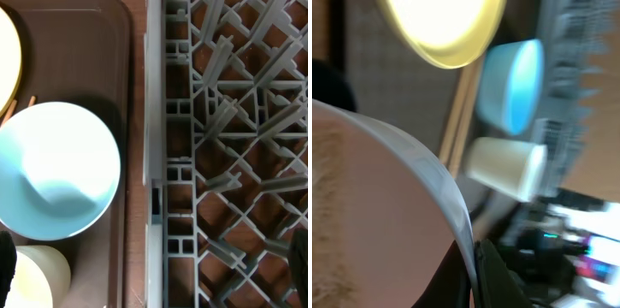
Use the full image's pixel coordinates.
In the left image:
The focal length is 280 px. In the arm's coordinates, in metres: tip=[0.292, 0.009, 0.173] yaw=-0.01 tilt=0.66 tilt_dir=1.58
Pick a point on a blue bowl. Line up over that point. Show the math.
Blue bowl: pixel (50, 172)
Where the gripper would land: (149, 237)
Error right in the image ~ -0.101 m
Error up in the image ~ 0.057 m
Image right, in the arm's axes = (cos(yaw), sin(yaw)) = (cos(-0.01), sin(-0.01)) = (1.000, -0.010)
Image up, in the arm's axes = (-sin(yaw), cos(yaw)) = (0.010, 1.000)
Move = error right * image right + error up * image up = -0.101 * (1.000, -0.010) + 0.057 * (0.010, 1.000) = (-0.100, 0.058) m
Target = tip + move = (0.292, 0.009) + (-0.100, 0.058) = (0.192, 0.067) m
Length of the move = sqrt((-0.100)**2 + 0.058**2) = 0.116 m
Lined up already (within 0.02 m)? 0.116 >= 0.02, so no
